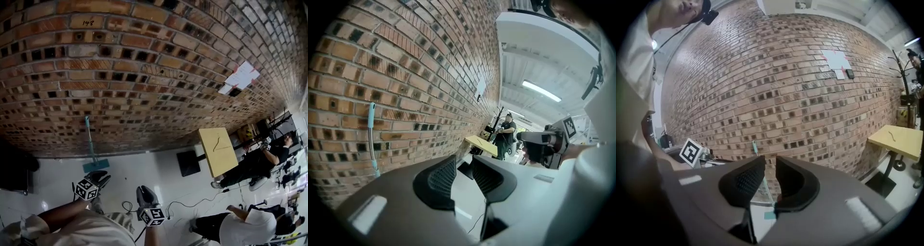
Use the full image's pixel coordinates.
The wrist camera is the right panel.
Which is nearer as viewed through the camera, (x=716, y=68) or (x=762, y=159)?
(x=762, y=159)

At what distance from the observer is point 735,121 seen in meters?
0.609

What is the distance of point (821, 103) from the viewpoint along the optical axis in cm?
48.0

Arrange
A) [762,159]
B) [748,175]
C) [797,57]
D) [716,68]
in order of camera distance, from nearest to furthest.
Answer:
[748,175]
[762,159]
[797,57]
[716,68]

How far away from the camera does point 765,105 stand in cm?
55.0

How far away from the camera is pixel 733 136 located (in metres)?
0.632

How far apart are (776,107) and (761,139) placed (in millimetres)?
287

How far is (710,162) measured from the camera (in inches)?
6.36

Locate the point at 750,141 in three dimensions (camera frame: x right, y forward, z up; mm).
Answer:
(-162, 608, -161)

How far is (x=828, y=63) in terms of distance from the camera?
0.414m

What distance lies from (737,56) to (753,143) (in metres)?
0.858

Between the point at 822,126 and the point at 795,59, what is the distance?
583 millimetres

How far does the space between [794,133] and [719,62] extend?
1.050 meters

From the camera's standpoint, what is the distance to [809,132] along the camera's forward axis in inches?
20.58

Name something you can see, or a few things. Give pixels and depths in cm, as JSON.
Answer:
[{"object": "handle", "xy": [754, 146], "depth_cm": 60.5}]

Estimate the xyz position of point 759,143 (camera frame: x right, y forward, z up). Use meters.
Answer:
(-0.093, 0.598, -0.169)

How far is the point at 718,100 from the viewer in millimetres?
616

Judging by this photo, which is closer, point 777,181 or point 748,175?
point 748,175
